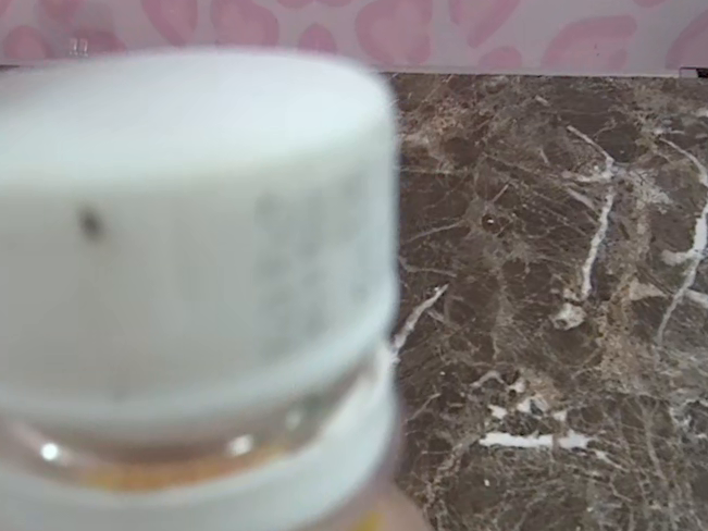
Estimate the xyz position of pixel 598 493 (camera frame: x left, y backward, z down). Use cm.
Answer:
(-8.7, -27.5, 7.9)

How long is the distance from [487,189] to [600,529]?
205 mm

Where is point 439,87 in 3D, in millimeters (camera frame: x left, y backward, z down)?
(-50, -521, -105)

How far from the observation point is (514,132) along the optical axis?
470 millimetres

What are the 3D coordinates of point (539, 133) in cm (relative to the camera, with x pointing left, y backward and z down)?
(-10.2, -46.8, -6.8)

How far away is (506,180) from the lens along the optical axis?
43.3 centimetres

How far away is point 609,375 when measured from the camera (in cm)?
32.0

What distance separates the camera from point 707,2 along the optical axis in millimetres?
575

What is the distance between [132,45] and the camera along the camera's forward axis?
683 mm

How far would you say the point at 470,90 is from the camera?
0.514 m

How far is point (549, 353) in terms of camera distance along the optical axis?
331 millimetres

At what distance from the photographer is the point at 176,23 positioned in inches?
26.08

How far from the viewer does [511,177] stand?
434mm
